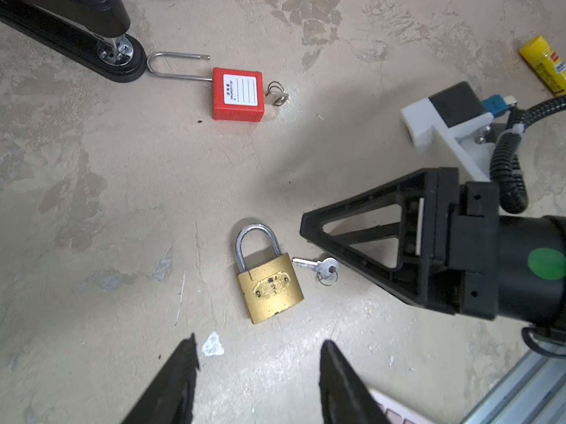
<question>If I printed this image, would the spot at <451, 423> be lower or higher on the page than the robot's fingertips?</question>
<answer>lower</answer>
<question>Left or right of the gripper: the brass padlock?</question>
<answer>right</answer>
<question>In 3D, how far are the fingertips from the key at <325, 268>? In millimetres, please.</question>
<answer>169 millimeters</answer>
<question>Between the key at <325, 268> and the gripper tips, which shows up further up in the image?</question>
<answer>the key at <325, 268></answer>
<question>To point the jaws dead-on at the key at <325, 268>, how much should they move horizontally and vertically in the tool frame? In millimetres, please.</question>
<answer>right 65 millimeters, down 75 millimeters</answer>
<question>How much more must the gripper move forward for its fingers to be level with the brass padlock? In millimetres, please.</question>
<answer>103 millimeters</answer>
